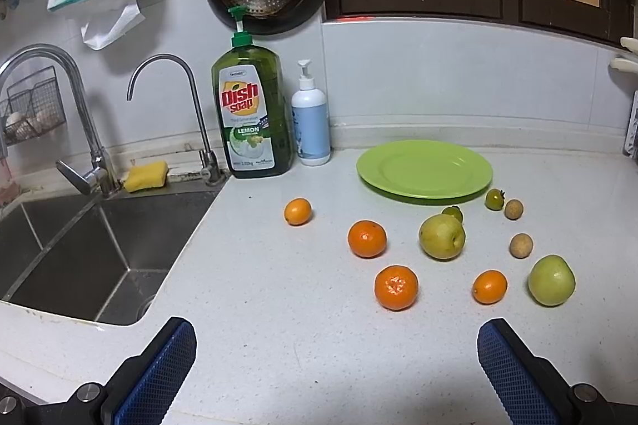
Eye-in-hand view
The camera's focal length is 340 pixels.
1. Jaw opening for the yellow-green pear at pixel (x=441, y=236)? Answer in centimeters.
5.2 cm.
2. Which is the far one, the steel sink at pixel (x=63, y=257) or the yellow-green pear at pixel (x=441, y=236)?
The steel sink.
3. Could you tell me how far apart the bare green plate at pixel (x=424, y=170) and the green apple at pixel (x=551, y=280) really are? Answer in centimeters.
31.6 cm.
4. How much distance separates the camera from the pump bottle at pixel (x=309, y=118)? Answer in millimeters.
554 mm.
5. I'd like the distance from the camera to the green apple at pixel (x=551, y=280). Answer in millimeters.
275 mm.
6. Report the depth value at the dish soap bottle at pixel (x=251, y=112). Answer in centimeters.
51.6 cm.
